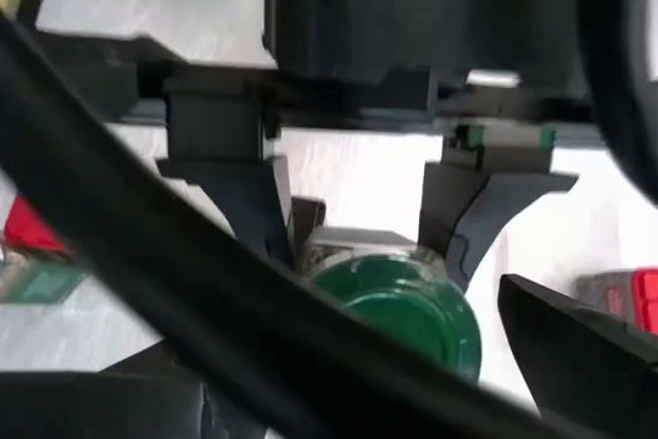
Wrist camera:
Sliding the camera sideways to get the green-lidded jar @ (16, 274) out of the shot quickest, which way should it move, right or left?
right
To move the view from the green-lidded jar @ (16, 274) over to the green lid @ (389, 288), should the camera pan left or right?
right
